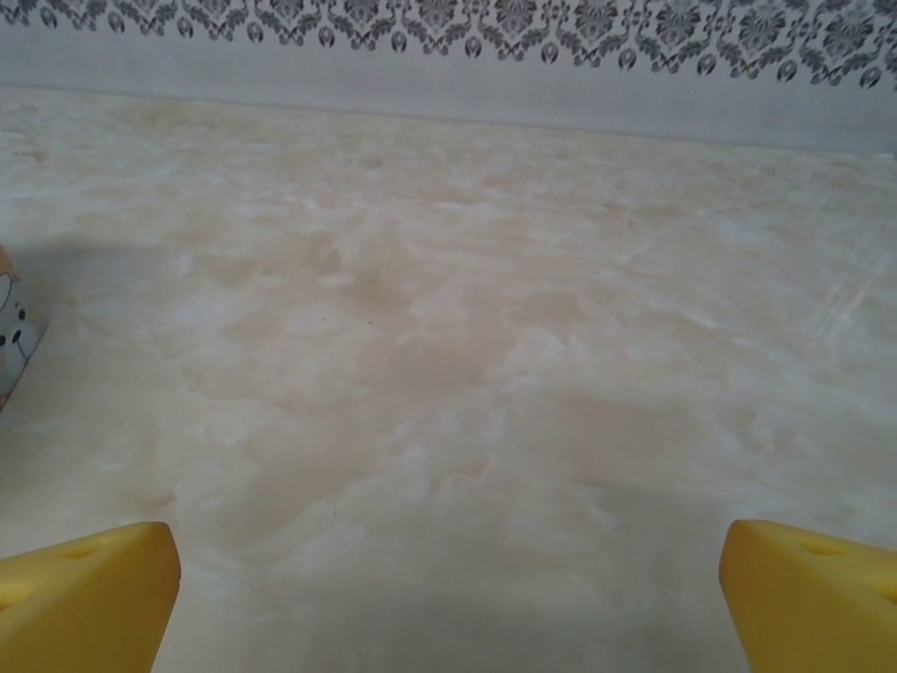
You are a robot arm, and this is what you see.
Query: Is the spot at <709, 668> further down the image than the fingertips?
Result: yes
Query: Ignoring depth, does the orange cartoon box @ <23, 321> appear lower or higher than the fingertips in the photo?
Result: higher
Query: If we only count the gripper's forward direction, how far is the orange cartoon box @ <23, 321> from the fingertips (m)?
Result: 0.136 metres
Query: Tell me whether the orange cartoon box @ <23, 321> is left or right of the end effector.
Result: left
